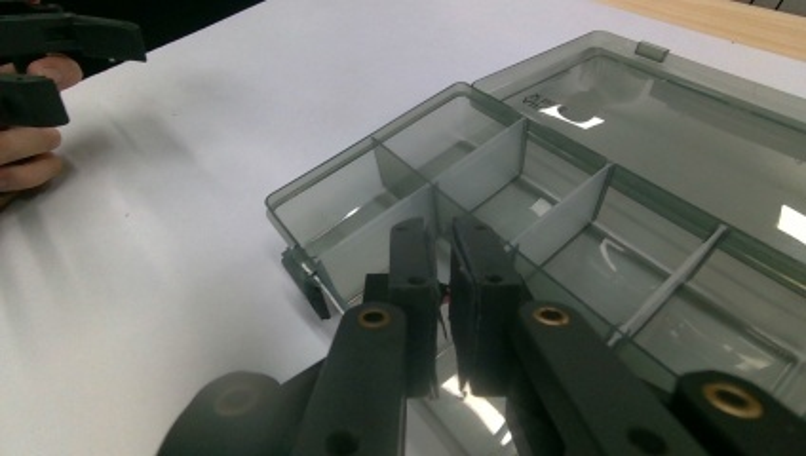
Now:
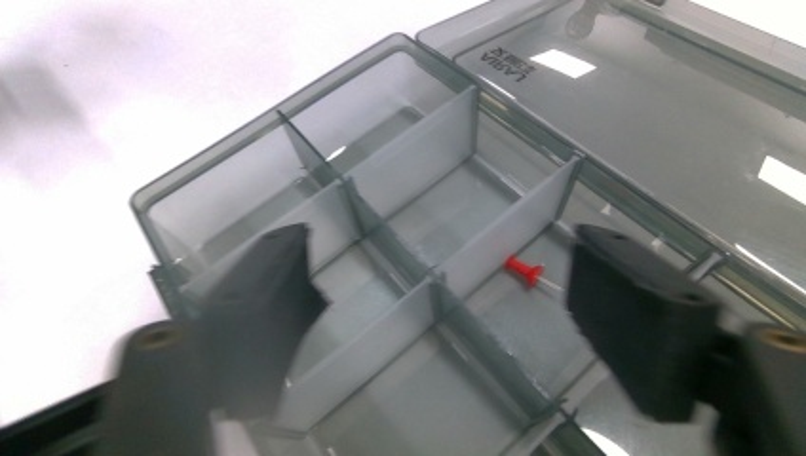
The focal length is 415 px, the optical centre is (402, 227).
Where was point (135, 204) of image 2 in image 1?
[268, 203]
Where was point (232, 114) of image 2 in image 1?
[317, 149]
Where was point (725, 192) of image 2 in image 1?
[728, 198]
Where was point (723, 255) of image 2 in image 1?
[727, 225]
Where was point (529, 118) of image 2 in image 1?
[570, 139]
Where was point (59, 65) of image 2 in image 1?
[169, 114]
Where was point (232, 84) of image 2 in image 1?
[315, 126]
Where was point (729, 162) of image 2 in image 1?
[728, 176]
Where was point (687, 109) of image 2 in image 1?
[691, 137]
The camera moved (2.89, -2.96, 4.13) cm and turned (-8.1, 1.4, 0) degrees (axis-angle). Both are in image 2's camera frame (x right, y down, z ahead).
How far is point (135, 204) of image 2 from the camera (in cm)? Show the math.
In image 1: (268, 203)
Lens distortion: small
Corrected for the turn = (268, 203) rotated by (8.1, -1.4, 0) degrees = (254, 143)
Shift in x = 254 − 135 = 119 px
Pixels from centre = 254 − 402 = -148 px
Depth = (focal length × move right − pixels from centre × move ahead) / shift = (415 × 2.89 − (-148) × 4.13) / 119 = (1199.35 − (-611.24)) / 119 = 1810.59 / 119 = 15.2 cm
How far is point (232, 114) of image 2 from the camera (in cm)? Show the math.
In image 1: (317, 149)
Lens distortion: small
Corrected for the turn = (317, 149) rotated by (8.1, -1.4, 0) degrees = (303, 86)
Shift in x = 303 − 232 = 71 px
Pixels from centre = 303 − 402 = -99 px
Depth = (focal length × move right − pixels from centre × move ahead) / shift = (415 × 2.89 − (-99) × 4.13) / 71 = (1199.35 − (-408.87)) / 71 = 1608.22 / 71 = 22.7 cm
